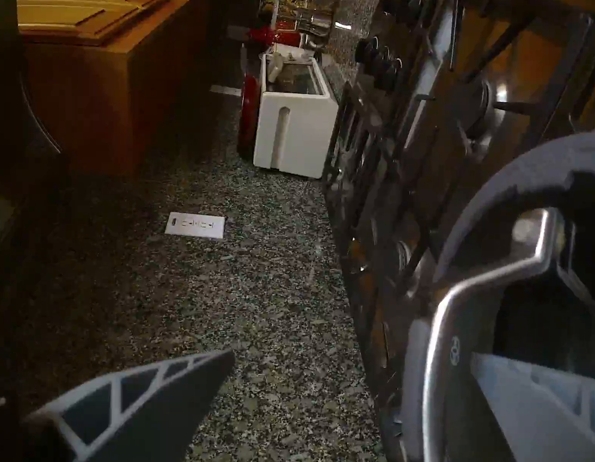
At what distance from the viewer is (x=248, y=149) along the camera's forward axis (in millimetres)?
981

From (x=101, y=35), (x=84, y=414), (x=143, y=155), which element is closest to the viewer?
(x=84, y=414)

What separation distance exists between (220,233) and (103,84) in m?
0.375

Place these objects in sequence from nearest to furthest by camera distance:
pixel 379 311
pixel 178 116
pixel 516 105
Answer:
pixel 516 105 → pixel 379 311 → pixel 178 116

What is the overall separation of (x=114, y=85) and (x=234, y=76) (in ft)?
2.822

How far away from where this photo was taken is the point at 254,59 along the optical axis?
1083mm

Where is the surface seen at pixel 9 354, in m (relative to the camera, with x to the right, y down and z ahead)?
(-0.411, 0.167, 0.491)

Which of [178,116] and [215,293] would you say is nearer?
[215,293]

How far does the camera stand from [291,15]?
1139 millimetres

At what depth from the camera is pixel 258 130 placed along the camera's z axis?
92.5 centimetres

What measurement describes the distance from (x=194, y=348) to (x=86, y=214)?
14.90 inches

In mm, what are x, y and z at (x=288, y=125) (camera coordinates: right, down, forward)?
(-24, -256, 914)

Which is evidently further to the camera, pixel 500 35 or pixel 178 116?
pixel 178 116

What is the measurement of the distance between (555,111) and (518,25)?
0.351 ft

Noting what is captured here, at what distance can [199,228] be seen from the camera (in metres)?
0.775

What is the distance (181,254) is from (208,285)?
3.65 inches

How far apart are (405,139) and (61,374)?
1.832 feet

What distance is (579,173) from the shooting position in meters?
0.093

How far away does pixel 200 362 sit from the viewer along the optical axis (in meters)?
0.098

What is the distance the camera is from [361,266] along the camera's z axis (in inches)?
22.52

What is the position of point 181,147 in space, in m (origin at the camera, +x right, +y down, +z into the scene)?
(-0.307, -0.221, 1.011)

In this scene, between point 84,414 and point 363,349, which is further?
point 363,349

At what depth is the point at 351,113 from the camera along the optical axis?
0.704 m
